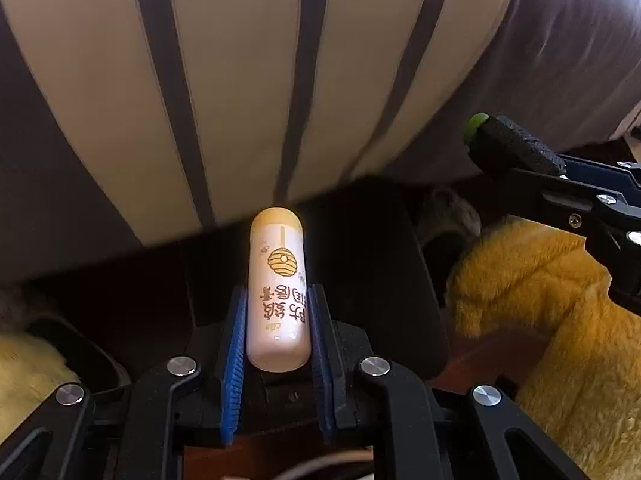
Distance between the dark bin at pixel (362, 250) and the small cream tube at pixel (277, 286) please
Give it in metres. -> 0.196 metres
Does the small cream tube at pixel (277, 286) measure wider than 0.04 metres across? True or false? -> false
